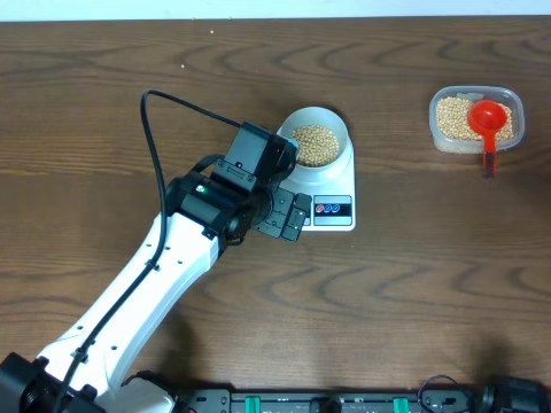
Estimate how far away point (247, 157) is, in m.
0.566
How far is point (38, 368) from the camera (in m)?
0.408
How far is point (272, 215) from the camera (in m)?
0.690
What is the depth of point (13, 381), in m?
0.401
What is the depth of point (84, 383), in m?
0.407
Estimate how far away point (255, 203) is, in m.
0.608
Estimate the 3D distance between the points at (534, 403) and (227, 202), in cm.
48.5
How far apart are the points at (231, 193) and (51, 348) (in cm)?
21.5
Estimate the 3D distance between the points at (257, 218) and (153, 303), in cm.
21.0
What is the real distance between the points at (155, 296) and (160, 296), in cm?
0.5
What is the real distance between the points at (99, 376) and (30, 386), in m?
0.081
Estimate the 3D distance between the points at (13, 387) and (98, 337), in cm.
6.9
